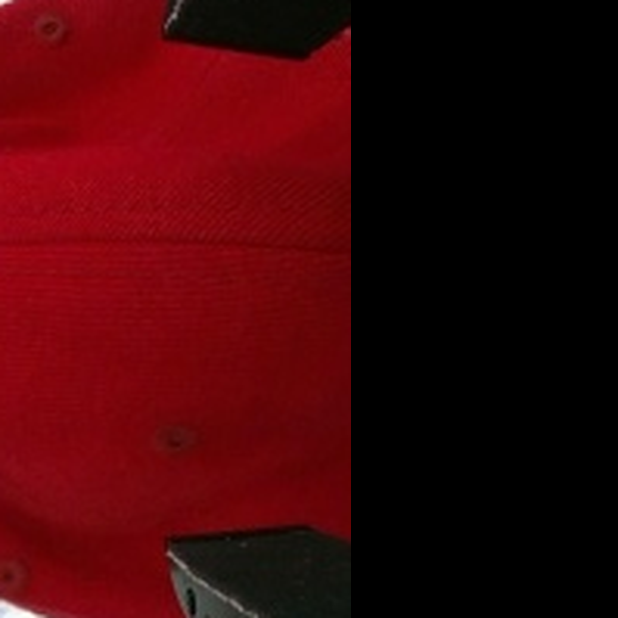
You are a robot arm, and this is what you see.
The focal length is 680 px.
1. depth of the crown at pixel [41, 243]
10.9 cm from the camera.
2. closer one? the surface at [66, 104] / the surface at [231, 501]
Looks like the surface at [231, 501].
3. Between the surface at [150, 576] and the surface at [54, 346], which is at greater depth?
The surface at [150, 576] is further.
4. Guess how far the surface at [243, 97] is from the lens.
It's 13.6 cm away.
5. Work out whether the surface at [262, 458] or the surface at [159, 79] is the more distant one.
The surface at [159, 79], it's more distant.
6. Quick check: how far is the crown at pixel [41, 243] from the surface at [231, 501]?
Close to 5.4 cm.
